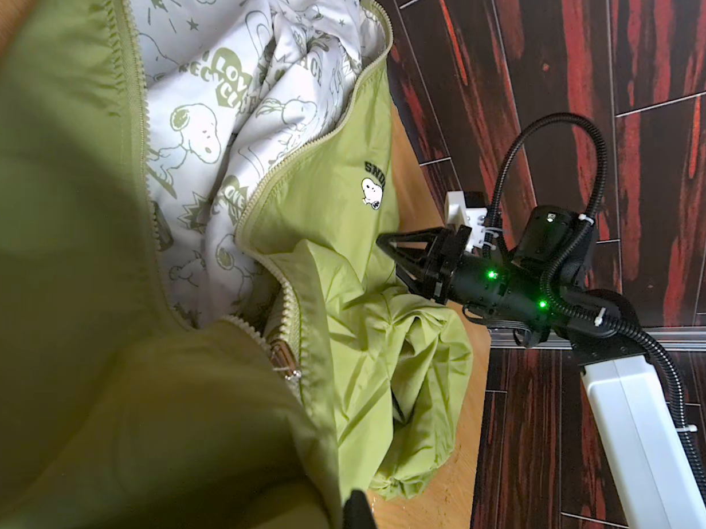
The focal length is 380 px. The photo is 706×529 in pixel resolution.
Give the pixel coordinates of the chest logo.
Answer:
(372, 189)

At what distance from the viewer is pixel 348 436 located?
31.6 cm

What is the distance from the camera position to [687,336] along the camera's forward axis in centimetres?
79.9

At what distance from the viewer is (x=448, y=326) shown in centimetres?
45.6

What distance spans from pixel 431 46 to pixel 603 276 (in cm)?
51.6

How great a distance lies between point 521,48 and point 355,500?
575 millimetres

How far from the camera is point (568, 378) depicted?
0.866 meters

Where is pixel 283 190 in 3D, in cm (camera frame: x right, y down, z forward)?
(-5.4, -5.2, 30.1)

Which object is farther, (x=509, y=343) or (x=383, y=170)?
(x=509, y=343)

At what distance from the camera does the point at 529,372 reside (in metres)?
0.911

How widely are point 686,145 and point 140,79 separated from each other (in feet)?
2.141

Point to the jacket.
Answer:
[97, 312]

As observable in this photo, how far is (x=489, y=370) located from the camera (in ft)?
3.145

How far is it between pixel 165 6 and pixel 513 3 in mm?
412

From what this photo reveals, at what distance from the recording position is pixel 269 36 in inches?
11.70

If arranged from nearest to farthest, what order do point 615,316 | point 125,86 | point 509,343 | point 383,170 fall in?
point 125,86 → point 615,316 → point 383,170 → point 509,343

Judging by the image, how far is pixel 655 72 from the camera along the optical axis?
0.503 metres

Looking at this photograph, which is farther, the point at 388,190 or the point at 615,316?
the point at 388,190

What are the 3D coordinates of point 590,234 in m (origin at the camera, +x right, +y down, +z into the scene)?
(0.243, -0.027, 0.417)
